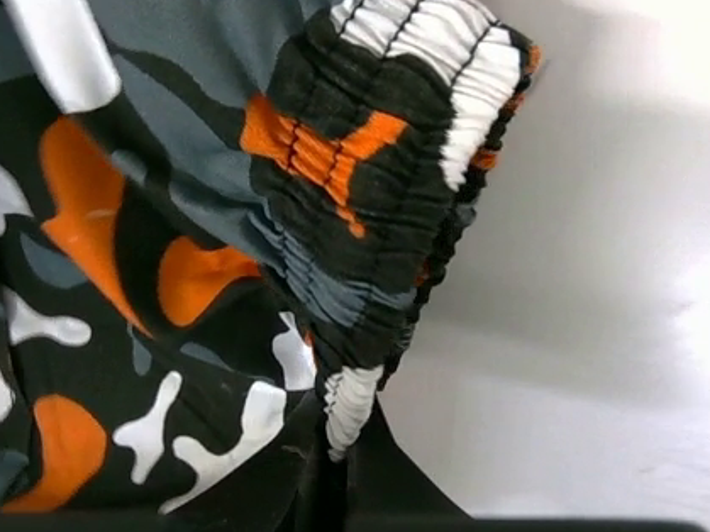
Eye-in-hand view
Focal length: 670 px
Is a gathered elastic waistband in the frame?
Yes.
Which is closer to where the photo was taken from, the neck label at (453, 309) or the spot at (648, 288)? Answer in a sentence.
I'd need a view that shows the neck label, and this one doesn't.
